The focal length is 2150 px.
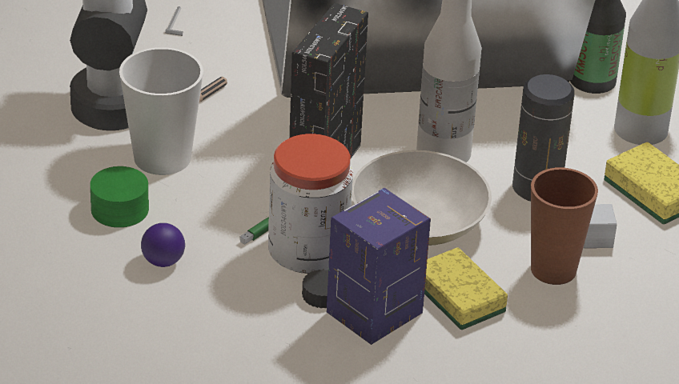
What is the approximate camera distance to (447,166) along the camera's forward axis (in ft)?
7.444

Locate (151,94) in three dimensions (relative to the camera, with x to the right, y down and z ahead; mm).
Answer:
(-193, -101, 2207)

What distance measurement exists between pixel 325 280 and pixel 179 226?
18.0 cm

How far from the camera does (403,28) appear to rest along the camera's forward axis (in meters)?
2.323

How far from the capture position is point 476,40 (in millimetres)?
2239

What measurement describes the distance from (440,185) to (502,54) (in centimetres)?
20.0

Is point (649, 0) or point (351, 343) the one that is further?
point (649, 0)

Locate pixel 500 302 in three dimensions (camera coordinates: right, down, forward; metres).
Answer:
(0.159, 0.108, 2.120)

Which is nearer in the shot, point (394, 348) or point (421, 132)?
point (394, 348)

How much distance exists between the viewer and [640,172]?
7.475 feet

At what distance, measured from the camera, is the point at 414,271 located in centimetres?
207.8

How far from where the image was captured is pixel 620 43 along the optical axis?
240.9cm

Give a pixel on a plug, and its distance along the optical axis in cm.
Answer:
[255,231], 220.2 cm

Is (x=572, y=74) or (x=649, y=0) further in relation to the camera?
(x=572, y=74)

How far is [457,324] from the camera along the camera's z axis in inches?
83.11

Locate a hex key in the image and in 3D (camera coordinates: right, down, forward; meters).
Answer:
[172,23], at (-0.194, -0.196, 2.506)

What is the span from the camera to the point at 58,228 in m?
2.209

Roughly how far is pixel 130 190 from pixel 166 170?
8.2cm

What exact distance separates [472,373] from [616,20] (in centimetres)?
51.6
